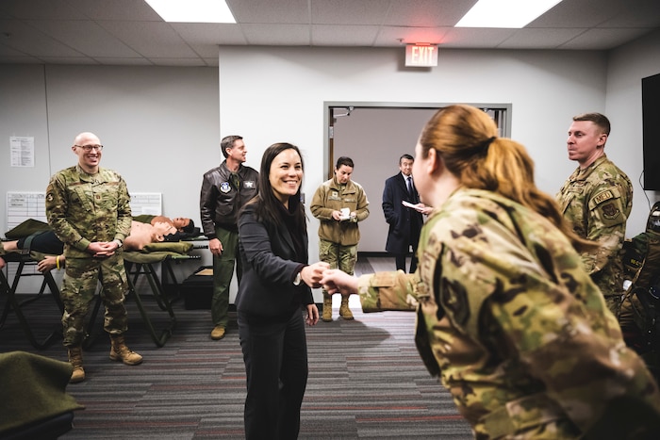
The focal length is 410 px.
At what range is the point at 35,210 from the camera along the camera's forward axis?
15.9ft

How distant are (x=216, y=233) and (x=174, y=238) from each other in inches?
41.8

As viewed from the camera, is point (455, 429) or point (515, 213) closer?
point (515, 213)

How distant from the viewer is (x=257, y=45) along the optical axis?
4.08 metres

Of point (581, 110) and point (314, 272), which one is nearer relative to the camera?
point (314, 272)

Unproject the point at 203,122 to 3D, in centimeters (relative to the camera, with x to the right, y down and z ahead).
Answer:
(-153, -117, 495)

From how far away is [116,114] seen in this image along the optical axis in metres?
4.86

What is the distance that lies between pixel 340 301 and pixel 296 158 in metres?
2.92

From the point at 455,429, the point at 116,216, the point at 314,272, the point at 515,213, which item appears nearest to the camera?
the point at 515,213

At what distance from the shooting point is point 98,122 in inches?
191

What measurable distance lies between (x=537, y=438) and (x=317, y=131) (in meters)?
3.73

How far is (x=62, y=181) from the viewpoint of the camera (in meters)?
2.65

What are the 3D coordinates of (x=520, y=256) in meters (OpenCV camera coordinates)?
(0.32, 0.06, 0.68)

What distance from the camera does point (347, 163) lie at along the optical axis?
3.88 metres

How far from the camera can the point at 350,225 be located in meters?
3.96

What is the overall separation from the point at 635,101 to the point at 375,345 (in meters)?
3.27

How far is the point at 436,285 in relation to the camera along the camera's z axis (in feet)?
2.57

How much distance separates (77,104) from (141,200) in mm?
1325

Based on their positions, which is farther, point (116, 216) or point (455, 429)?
point (116, 216)

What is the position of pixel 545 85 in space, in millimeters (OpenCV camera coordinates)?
(2195, -1374, 4176)

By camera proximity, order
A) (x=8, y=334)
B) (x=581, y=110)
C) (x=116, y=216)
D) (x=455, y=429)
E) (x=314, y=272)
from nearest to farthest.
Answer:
1. (x=314, y=272)
2. (x=455, y=429)
3. (x=116, y=216)
4. (x=8, y=334)
5. (x=581, y=110)

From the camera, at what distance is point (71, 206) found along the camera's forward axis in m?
2.69

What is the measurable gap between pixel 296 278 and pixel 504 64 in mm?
3767
